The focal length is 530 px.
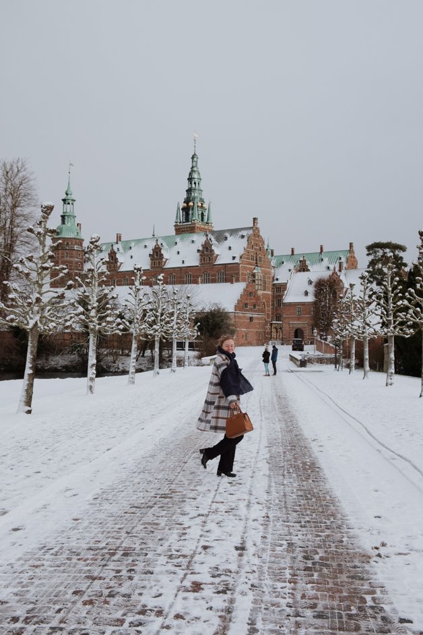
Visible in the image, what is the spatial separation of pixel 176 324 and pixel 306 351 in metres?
31.4

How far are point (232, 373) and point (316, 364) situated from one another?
46874 mm

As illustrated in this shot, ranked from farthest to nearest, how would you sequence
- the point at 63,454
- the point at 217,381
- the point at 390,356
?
the point at 390,356 → the point at 63,454 → the point at 217,381

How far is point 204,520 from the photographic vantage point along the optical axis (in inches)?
210

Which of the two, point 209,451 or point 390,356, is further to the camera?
point 390,356

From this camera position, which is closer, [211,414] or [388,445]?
[211,414]

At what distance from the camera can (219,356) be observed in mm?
7152

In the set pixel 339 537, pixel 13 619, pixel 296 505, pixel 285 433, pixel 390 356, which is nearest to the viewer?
pixel 13 619

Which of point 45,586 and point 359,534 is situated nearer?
point 45,586

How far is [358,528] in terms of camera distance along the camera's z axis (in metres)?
5.18

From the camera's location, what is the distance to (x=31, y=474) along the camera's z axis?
7223mm

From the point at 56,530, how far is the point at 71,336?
4777 centimetres

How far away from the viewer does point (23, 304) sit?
15859 millimetres

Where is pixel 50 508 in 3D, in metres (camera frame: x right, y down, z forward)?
(-1.73, 2.06, 5.69)

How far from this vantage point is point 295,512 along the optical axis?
561 centimetres

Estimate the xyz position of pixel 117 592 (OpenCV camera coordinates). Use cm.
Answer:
(-68, 198, 381)

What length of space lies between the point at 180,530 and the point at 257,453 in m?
3.84

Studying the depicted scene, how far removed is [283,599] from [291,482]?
3119 mm

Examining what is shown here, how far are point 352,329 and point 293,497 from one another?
94.0 feet

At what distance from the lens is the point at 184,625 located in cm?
341

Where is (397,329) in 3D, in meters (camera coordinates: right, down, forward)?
(9.74, 0.62, 27.70)

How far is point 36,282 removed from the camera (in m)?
16.0

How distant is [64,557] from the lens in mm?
4418
